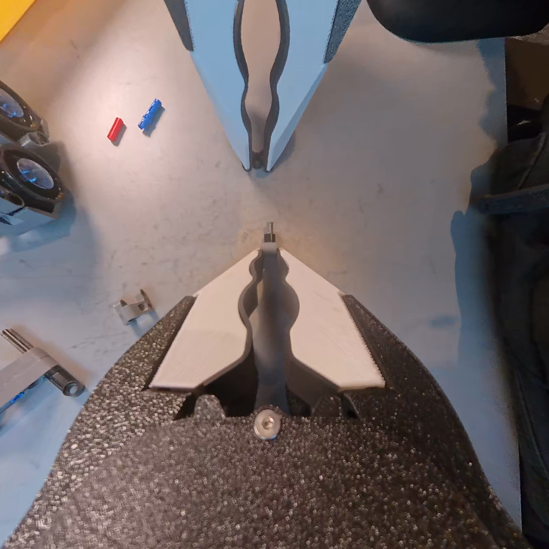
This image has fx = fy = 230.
The point at column 227, row 169 or the point at column 233, row 277, farther from camera?
the point at column 227, row 169
Give an estimate of the distance between the point at column 483, row 135 and the point at column 412, row 258.
Around 12.5 cm.
Tell me how far into the scene the point at column 76, row 181 sits, measured from the camera.
Depth: 15.0 cm.
whats closer to the camera the point at column 2, row 109 or the point at column 483, row 135
The point at column 2, row 109 is in front.
What distance is the point at column 412, row 258 from the camera at?
Roughly 16.6 cm.
Looking at this photo, what's the depth of the point at column 164, row 328?
It's 8.1 cm away.
Roughly how far is the point at column 227, row 169 from the point at column 164, row 328 in the actual scene?
About 12.3 cm.
